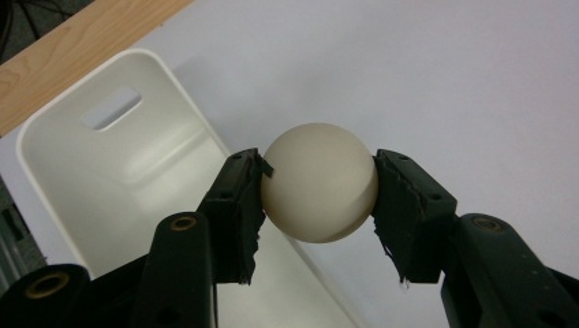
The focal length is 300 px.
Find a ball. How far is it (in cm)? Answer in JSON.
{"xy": [320, 187], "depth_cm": 9.3}
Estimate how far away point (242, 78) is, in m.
0.27
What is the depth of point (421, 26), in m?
0.27
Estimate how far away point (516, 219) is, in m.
0.23
